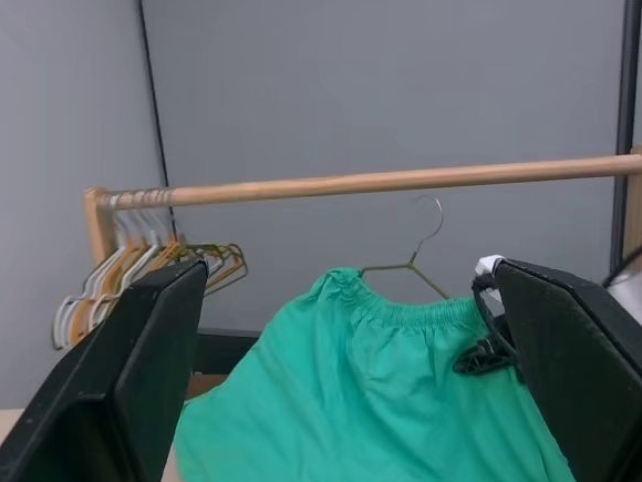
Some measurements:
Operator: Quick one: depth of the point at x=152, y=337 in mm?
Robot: 69
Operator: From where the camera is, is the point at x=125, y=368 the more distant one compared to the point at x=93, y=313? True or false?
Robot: false
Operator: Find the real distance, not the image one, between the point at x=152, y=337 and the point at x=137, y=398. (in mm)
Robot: 9
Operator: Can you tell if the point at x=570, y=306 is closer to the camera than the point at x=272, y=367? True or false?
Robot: true
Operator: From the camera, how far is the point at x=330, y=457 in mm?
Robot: 458
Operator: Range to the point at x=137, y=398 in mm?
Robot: 65
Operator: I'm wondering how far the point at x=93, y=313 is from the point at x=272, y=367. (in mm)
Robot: 243
